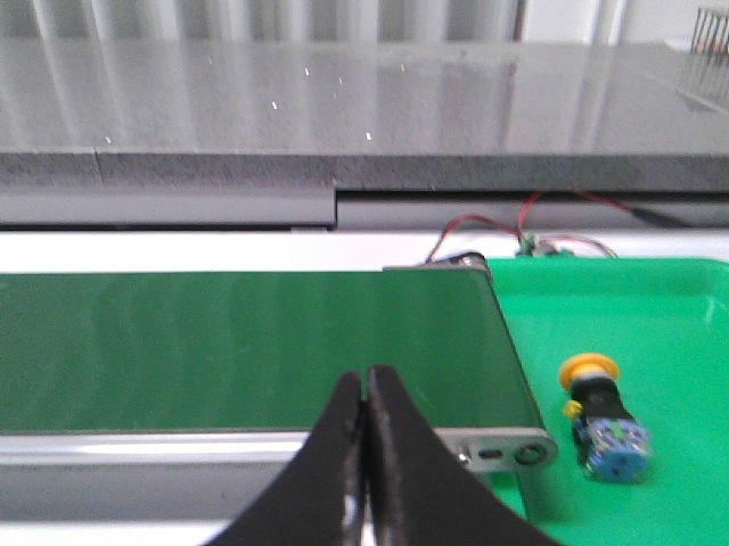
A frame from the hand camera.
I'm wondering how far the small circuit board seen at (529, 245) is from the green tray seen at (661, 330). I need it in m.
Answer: roughly 0.144 m
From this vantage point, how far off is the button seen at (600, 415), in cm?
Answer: roughly 33.5 cm
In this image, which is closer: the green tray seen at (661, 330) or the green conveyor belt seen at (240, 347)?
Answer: the green conveyor belt
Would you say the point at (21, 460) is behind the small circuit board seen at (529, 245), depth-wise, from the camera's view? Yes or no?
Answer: no
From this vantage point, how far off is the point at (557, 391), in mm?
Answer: roughly 398 mm
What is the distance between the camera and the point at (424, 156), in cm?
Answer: roughly 54.0 cm
